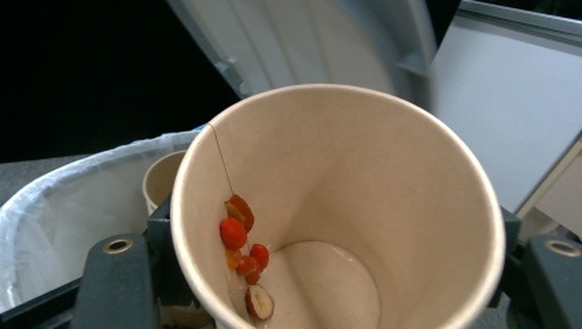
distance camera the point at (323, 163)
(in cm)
13.1 centimeters.

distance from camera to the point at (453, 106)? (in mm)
1451 millimeters.

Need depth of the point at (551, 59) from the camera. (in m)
1.099 meters.

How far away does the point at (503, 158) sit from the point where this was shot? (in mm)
1295 millimeters.

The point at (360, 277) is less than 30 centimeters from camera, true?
Yes.

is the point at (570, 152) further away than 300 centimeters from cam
No.

